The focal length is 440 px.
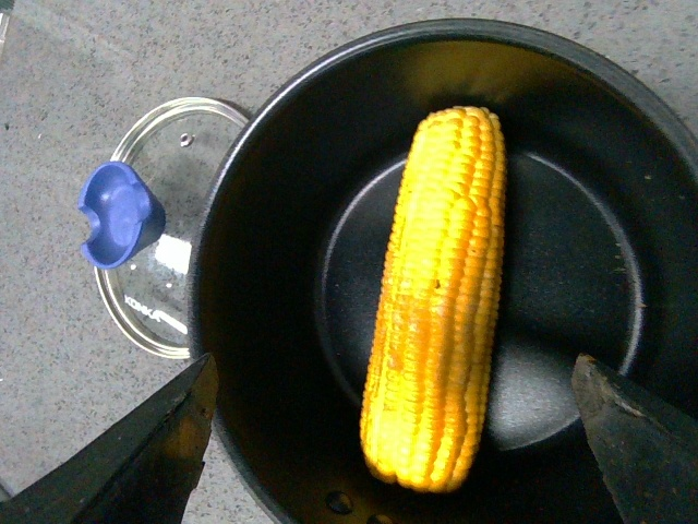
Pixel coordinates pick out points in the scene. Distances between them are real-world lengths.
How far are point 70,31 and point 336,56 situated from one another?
0.35 metres

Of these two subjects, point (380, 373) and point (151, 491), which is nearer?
point (151, 491)

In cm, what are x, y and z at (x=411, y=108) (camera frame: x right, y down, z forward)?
(2.6, -6.6, 17.9)

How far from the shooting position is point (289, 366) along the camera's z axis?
8.43 inches

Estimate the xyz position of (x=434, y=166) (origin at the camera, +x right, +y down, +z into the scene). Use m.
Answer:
(0.034, -0.040, 0.172)

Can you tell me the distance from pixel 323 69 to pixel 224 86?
0.16 m

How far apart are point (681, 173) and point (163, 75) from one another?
0.32m

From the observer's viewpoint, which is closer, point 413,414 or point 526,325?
point 413,414

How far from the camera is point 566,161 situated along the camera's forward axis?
182 mm

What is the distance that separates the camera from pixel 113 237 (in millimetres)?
248

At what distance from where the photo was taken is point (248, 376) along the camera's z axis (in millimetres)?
191

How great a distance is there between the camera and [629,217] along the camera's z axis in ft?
0.55

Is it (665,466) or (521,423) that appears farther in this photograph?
(521,423)

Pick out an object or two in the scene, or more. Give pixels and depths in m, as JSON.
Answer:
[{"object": "cob", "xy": [437, 295], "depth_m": 0.166}]

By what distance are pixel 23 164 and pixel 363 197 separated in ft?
1.18

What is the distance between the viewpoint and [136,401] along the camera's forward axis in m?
0.31

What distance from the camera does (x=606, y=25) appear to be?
0.19m

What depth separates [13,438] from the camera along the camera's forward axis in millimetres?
382
